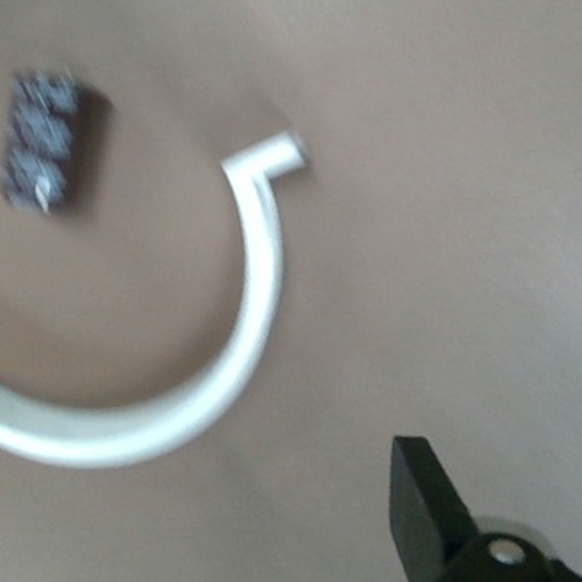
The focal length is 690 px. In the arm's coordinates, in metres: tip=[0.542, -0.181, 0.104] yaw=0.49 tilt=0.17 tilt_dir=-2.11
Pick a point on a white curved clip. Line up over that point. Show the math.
White curved clip: pixel (59, 436)
Spot straight below the gripper: (239, 343)
Gap right in the picture ~ -0.074 m
Gap up in the picture ~ -0.045 m
Picture right, in the arm's axes = (cos(yaw), sin(yaw)) = (cos(0.49), sin(0.49)) = (0.882, 0.471)
Picture up, in the arm's axes = (-sin(yaw), cos(yaw)) = (-0.471, 0.882)
Move = gap right * picture right + gap up * picture up = -0.074 * (0.882, 0.471) + (-0.045) * (-0.471, 0.882) = (-0.044, -0.075) m
New position = tip + move = (0.542, -0.181) + (-0.044, -0.075) = (0.498, -0.256) m
Distance to move = sqrt((-0.044)**2 + (-0.075)**2) = 0.087 m
Already lined up (within 0.02 m)? 0.087 >= 0.02, so no
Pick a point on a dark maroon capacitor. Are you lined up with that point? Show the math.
Dark maroon capacitor: pixel (55, 108)
Spot straight below the gripper: (239, 343)
Gap right in the picture ~ -0.064 m
Gap up in the picture ~ 0.085 m
Picture right, in the arm's axes = (cos(yaw), sin(yaw)) = (cos(0.49), sin(0.49)) = (0.882, 0.471)
Picture up, in the arm's axes = (-sin(yaw), cos(yaw)) = (-0.471, 0.882)
Move = gap right * picture right + gap up * picture up = -0.064 * (0.882, 0.471) + 0.085 * (-0.471, 0.882) = (-0.096, 0.045) m
New position = tip + move = (0.542, -0.181) + (-0.096, 0.045) = (0.446, -0.136) m
Distance to move = sqrt((-0.096)**2 + 0.045**2) = 0.106 m
Lined up (within 0.02 m)? 0.106 >= 0.02, so no
